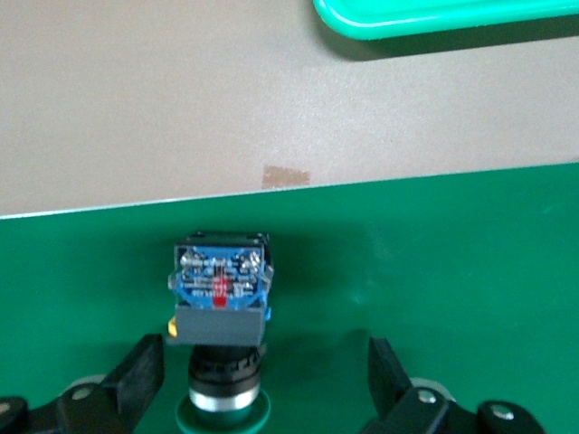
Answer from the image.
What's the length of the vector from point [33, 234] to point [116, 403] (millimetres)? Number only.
90
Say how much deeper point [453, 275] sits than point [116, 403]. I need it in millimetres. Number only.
40
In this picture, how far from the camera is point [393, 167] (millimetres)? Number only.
219
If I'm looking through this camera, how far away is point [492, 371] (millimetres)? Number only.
155
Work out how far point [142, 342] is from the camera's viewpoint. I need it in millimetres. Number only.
139
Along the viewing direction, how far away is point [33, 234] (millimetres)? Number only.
155
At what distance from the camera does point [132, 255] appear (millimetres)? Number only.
155
